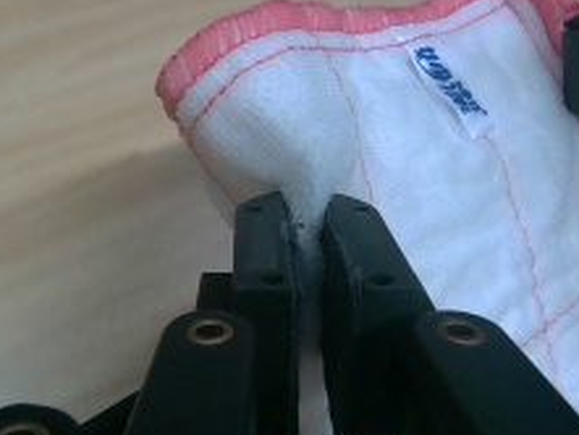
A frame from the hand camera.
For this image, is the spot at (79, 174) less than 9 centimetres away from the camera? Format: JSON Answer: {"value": false}
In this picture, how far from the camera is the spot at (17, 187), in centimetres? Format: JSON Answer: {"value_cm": 18.2}
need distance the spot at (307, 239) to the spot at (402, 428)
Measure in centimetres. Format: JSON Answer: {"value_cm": 3.4}
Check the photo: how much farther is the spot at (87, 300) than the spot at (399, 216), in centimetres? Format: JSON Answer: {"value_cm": 5.4}
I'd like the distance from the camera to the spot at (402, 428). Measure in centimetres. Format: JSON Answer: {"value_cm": 7.6}
